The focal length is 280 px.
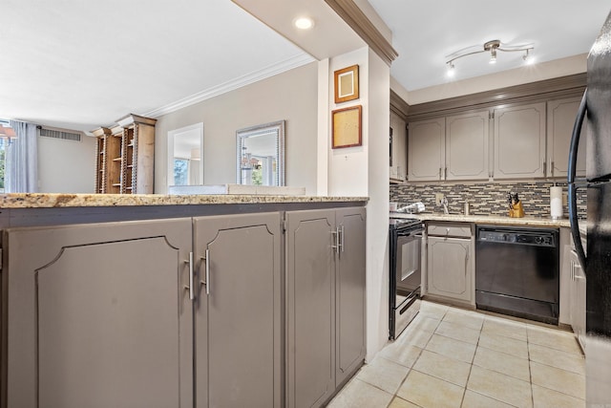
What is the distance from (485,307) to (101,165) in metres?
6.55

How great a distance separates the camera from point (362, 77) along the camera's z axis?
2027 millimetres

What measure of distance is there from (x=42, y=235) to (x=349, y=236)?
1476mm

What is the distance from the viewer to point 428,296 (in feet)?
10.5

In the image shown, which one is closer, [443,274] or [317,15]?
[317,15]

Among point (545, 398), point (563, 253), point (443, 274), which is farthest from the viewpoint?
point (443, 274)

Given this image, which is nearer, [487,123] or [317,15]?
[317,15]

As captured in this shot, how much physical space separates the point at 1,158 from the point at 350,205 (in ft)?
20.4

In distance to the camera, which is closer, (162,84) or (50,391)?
(50,391)

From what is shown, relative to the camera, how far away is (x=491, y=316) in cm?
279

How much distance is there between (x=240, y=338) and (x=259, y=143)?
7.23ft

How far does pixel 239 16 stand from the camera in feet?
6.73

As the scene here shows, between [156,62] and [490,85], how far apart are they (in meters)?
3.57

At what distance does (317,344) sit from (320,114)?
1634mm

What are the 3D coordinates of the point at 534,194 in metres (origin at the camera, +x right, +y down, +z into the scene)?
(2.56, -0.11, 3.16)

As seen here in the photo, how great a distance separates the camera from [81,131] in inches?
221

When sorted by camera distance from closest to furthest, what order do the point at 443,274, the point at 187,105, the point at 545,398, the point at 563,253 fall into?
the point at 545,398, the point at 563,253, the point at 443,274, the point at 187,105

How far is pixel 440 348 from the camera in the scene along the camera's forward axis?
221cm

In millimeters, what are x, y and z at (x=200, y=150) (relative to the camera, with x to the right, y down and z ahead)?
(-1344, -681, 3586)

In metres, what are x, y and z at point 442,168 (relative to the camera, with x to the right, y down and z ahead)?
(1.69, -0.44, 3.47)

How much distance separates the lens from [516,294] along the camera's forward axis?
2680mm

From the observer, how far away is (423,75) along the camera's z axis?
3232mm

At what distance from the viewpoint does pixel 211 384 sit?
3.15ft
